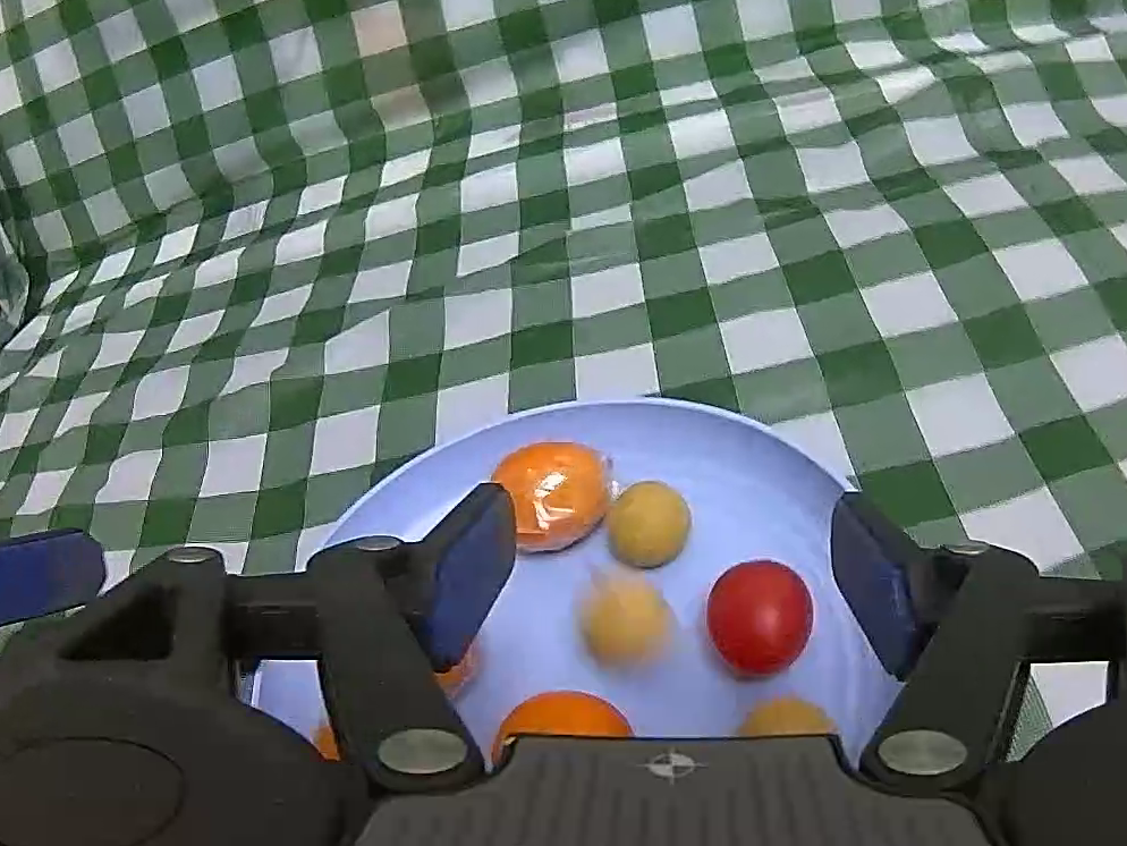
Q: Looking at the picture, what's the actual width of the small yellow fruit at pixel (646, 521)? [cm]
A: 2.6 cm
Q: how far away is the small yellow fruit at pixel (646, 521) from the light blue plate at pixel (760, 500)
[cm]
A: 3.8 cm
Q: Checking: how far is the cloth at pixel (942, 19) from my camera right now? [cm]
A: 52.3 cm
